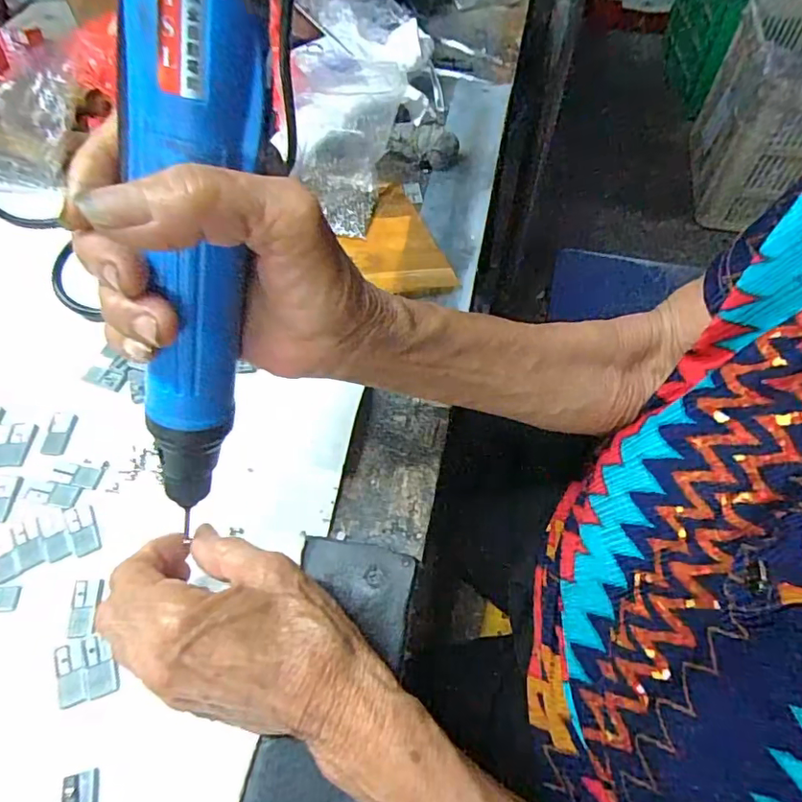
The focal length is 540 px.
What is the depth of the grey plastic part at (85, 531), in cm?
29.0
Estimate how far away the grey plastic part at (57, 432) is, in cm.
32.5
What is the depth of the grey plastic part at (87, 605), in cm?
26.6
